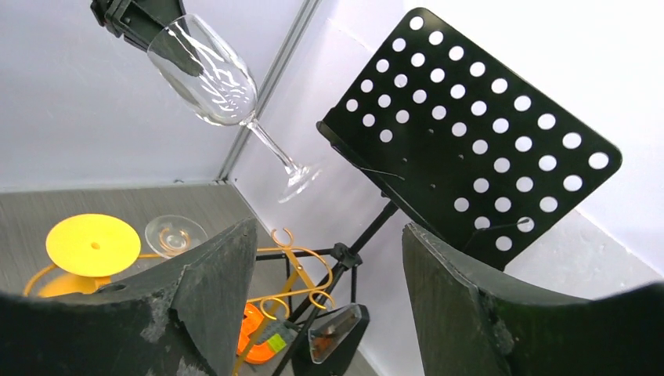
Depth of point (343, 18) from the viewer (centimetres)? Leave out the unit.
88
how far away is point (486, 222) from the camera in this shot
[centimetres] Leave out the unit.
53
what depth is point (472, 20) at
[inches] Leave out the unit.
27
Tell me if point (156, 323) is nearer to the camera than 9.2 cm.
Yes
